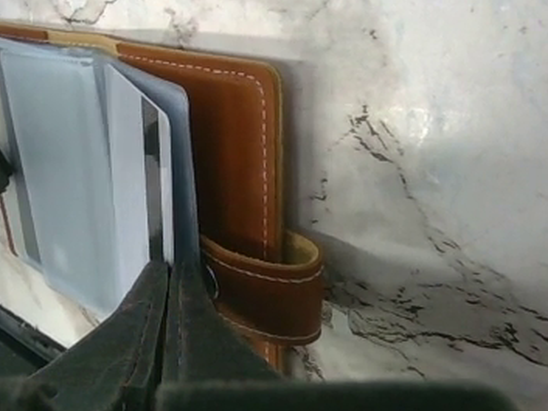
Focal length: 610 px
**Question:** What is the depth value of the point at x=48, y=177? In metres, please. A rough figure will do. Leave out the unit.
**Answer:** 0.21

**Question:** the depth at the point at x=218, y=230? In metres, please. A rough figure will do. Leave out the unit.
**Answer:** 0.16

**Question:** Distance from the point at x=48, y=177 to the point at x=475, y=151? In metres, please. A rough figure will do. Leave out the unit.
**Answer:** 0.14

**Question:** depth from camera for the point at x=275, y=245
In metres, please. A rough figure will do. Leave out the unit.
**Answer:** 0.15

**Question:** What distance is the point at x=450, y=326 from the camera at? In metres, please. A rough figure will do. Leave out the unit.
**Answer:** 0.14

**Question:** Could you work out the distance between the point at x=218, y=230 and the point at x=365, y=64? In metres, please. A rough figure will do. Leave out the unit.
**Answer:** 0.06

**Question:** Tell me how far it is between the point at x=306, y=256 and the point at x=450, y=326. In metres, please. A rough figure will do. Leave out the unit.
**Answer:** 0.04

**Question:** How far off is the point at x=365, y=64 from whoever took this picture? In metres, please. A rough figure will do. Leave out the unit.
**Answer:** 0.13

